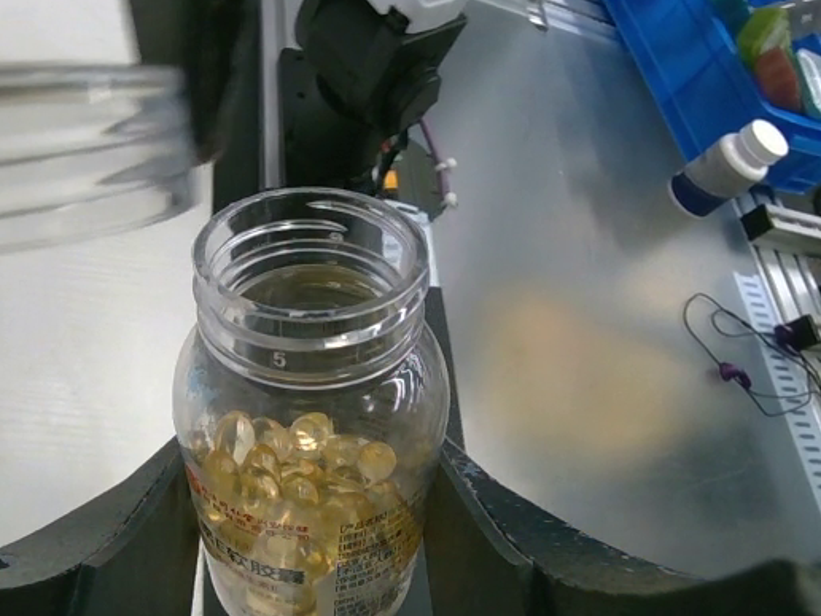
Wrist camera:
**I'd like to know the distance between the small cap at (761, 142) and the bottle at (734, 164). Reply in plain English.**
Around 2.5 centimetres.

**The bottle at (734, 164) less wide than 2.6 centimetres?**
no

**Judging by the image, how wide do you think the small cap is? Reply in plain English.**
About 3.9 centimetres.

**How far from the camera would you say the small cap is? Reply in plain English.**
Roughly 52.9 centimetres from the viewpoint.

